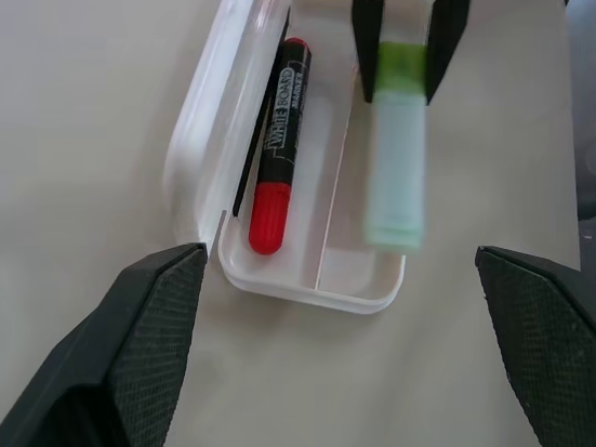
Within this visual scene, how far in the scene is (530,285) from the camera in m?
0.08

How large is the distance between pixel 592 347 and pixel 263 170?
17.1 cm

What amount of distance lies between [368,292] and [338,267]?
0.02 meters

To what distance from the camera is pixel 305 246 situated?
0.697ft

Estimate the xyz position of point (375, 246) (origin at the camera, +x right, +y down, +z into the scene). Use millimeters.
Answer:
(37, 11, 202)

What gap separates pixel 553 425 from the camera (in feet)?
0.23

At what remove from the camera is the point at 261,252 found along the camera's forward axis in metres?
0.21

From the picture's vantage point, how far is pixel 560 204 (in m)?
0.21

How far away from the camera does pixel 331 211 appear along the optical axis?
21.8 cm

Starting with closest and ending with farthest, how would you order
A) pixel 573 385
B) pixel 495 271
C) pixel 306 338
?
pixel 573 385
pixel 495 271
pixel 306 338

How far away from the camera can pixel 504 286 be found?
0.287ft

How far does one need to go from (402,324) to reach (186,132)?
12.9cm

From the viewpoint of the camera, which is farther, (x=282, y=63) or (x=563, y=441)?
(x=282, y=63)

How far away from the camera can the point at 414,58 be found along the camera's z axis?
19.7 centimetres

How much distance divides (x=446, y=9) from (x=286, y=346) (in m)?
0.17

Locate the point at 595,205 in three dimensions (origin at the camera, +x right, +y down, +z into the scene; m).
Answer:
(0.289, -0.018, 0.400)

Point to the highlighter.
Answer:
[395, 159]

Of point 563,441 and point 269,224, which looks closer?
point 563,441
